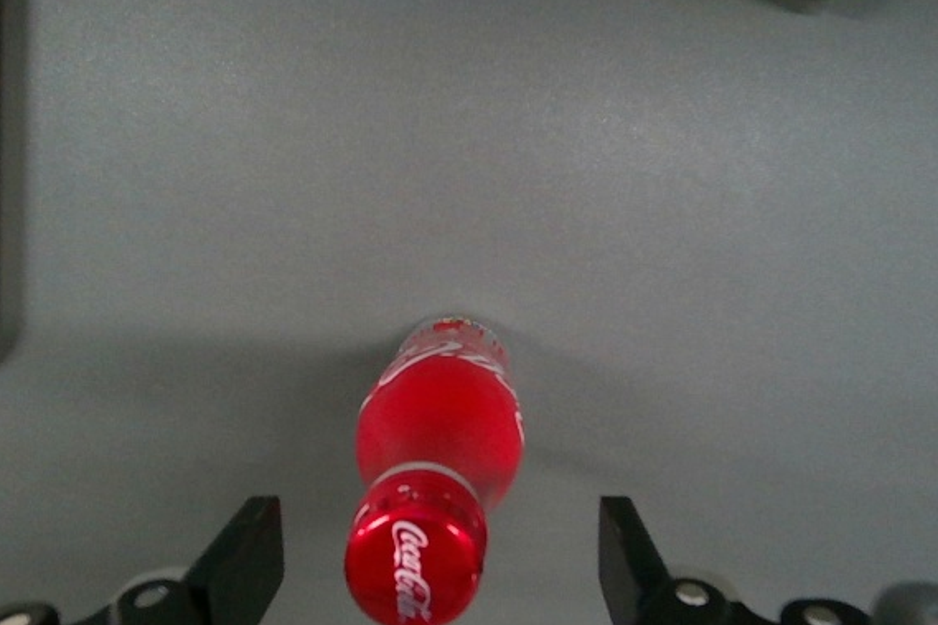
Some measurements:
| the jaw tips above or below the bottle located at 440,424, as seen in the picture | Below. |
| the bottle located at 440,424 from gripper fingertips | 2.4cm. |
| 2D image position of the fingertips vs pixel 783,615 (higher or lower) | Higher. |
